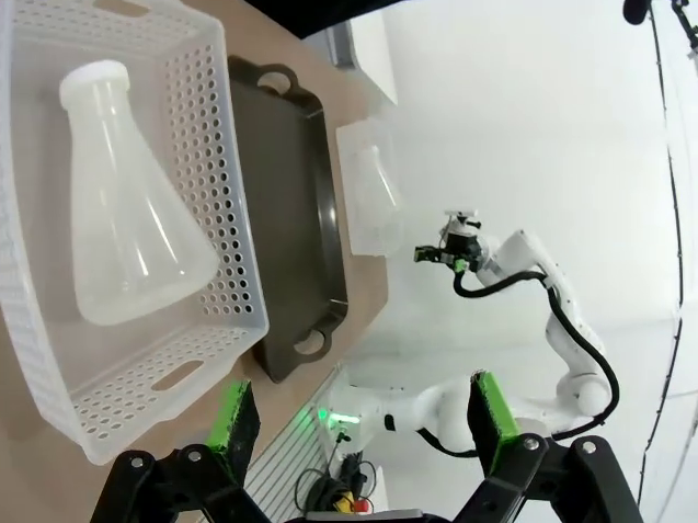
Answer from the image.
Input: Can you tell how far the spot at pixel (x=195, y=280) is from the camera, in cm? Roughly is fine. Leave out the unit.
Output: 24
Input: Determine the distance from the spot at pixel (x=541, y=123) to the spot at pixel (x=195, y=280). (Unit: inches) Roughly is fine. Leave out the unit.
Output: 65
